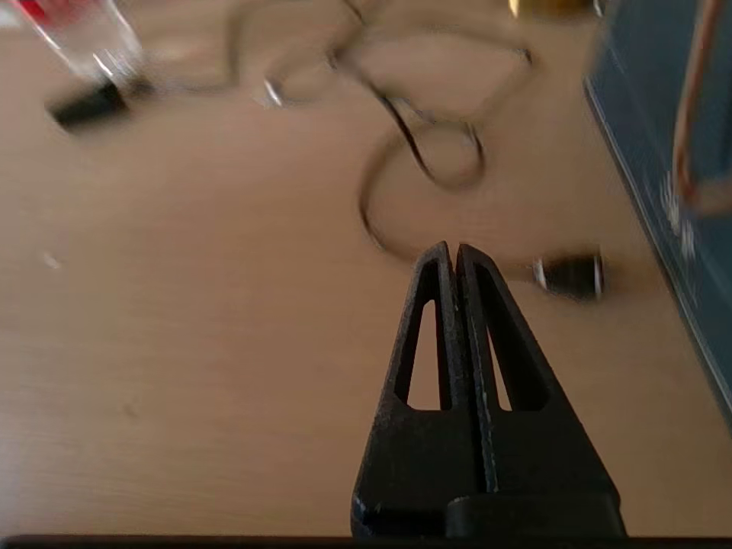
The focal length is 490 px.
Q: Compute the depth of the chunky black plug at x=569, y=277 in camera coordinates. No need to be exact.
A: Its depth is about 12 inches.
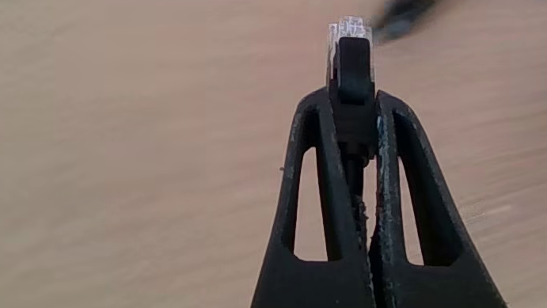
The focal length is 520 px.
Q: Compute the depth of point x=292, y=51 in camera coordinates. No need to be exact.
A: Its depth is about 12 inches.
